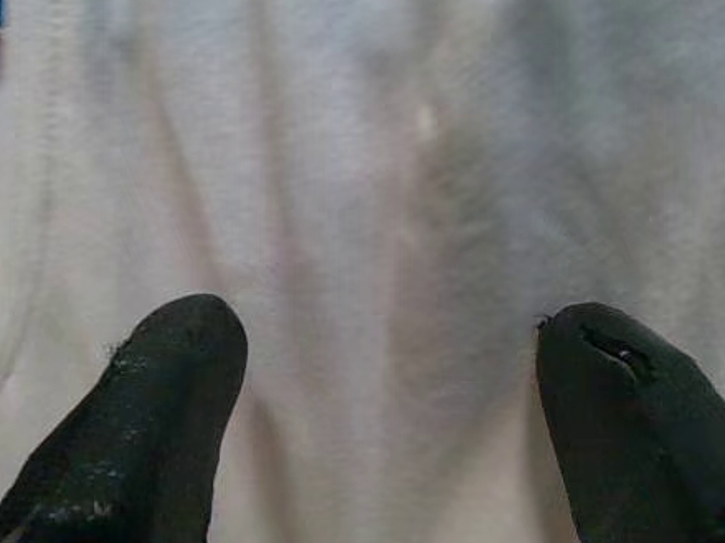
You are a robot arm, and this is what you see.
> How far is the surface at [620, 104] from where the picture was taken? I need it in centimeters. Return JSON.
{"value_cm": 9.5}
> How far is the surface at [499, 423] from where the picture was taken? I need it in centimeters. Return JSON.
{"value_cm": 11.1}
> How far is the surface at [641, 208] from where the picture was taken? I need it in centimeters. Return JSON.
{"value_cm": 9.7}
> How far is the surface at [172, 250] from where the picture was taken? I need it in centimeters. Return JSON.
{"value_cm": 15.1}
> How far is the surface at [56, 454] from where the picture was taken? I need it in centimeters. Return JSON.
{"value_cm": 6.0}
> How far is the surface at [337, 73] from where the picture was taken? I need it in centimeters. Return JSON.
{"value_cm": 11.1}
